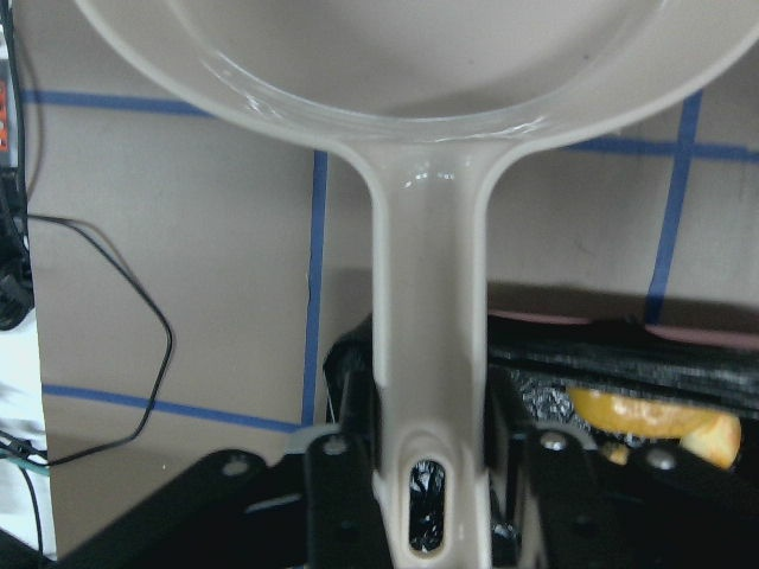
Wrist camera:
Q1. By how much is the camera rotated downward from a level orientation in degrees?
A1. 78

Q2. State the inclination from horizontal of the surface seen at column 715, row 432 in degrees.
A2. 16

